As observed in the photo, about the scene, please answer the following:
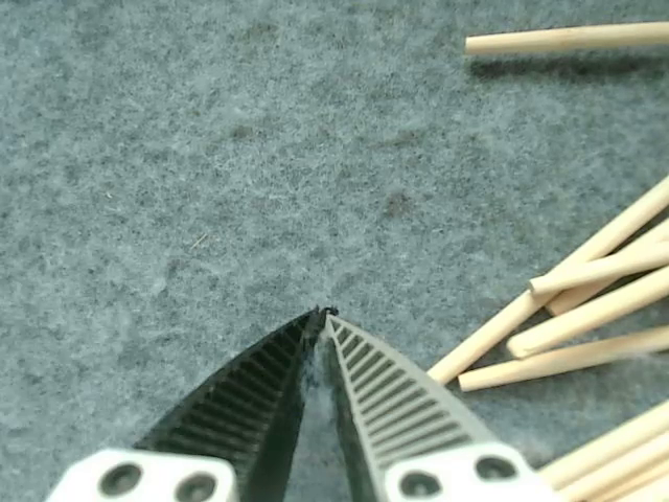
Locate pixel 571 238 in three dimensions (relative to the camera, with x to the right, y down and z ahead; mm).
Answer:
(62, -3, 125)

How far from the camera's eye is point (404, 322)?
0.421 feet

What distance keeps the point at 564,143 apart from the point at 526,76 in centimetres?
2.1

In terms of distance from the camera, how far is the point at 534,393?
12.3 cm

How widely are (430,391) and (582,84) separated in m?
0.094

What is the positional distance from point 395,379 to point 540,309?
50 mm

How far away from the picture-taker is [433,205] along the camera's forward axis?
13.0 centimetres

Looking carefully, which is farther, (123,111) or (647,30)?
(123,111)

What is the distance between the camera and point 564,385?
122 millimetres

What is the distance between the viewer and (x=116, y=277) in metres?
0.140

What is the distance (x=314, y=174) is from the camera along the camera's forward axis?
13.5 centimetres

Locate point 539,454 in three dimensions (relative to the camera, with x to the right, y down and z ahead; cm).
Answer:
(5.3, 5.3, 12.2)

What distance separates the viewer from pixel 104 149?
14.4 cm

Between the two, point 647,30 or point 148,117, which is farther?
point 148,117

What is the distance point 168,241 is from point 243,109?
1.75 inches

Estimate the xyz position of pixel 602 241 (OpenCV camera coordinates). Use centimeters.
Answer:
(6.8, -0.2, 12.0)

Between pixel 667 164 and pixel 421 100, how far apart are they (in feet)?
0.216

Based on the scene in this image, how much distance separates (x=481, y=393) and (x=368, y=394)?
4.5 centimetres

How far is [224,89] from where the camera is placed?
0.141 m

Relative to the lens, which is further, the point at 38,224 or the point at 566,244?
the point at 38,224

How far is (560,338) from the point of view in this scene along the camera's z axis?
0.367 ft
